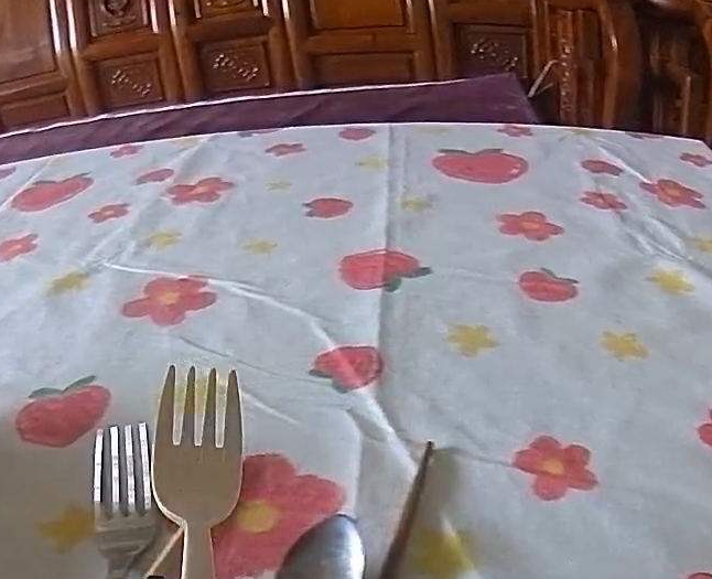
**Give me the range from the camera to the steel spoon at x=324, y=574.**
roughly 21.2 cm

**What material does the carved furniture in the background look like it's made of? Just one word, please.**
Wood

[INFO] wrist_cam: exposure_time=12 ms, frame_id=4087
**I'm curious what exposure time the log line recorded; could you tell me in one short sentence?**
The log recorded an exposure time of 12 ms.

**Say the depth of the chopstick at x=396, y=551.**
roughly 22.9 cm

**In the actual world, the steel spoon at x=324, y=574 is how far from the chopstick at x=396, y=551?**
roughly 3.1 cm

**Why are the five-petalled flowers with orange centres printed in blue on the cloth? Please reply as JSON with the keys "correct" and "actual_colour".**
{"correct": false, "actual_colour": "pinkish red"}

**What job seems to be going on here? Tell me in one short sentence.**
It seems to involve handling or sorting eating utensils on a table, though no action is clearly under way.

